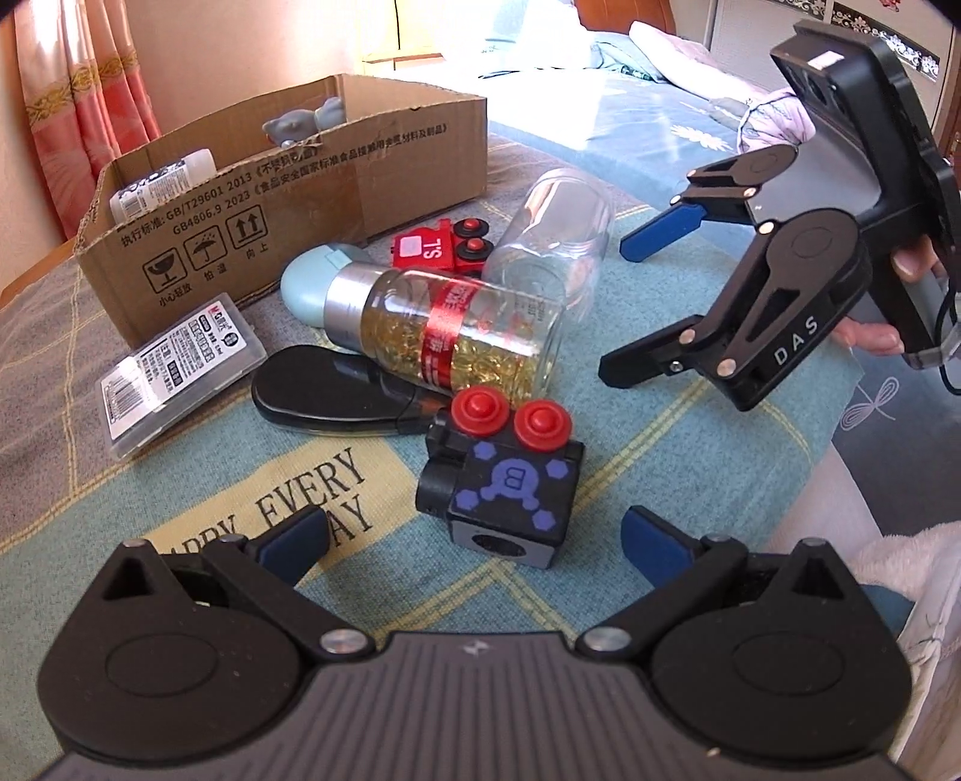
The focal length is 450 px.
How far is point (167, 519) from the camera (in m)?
0.148
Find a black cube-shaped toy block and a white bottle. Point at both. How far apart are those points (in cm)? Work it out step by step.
Black cube-shaped toy block: pixel (502, 473), depth ≈ 13.4 cm
White bottle: pixel (178, 177), depth ≈ 23.2 cm
Difference in the image plane ≈ 27.9 cm
Depth difference = 23.2 − 13.4 = 9.8 cm
Total distance = √(difference in the image plane² + depth difference²) = √(27.9² + 9.8²) = 29.6 cm
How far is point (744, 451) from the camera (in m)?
0.169
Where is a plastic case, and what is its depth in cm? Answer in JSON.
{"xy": [211, 348], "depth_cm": 17.7}
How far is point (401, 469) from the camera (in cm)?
16.6
